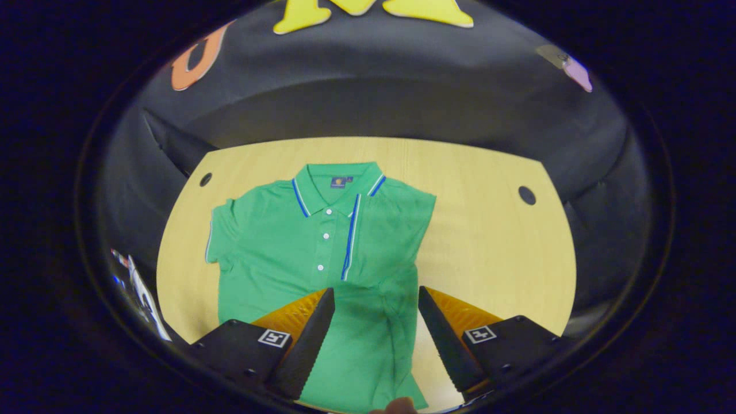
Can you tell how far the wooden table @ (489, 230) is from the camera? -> 27.0 cm.
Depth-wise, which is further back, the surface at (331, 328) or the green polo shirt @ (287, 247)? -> The green polo shirt @ (287, 247).
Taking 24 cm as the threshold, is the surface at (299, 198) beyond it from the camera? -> Yes.
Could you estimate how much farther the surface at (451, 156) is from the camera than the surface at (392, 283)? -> 14.4 cm.
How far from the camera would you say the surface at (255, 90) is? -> 26.7 cm.
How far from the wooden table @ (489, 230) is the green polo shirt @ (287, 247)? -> 33.9 cm.
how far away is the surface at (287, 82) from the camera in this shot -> 26.3 cm.
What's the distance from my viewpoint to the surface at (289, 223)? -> 29.9 cm.
